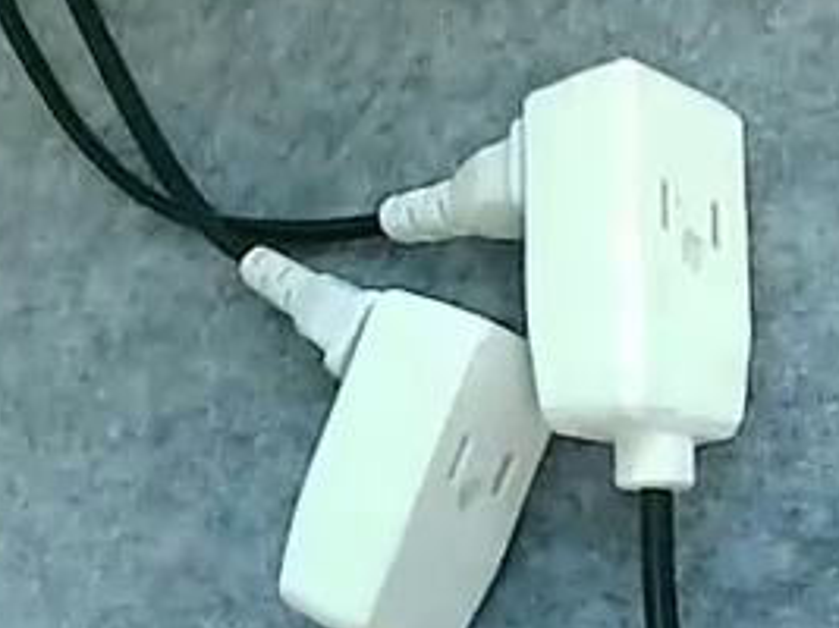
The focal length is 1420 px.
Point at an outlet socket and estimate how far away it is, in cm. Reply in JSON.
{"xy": [416, 466], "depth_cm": 18.6}
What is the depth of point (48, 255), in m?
0.28
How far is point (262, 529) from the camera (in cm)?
24.6
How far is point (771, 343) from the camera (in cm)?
21.3
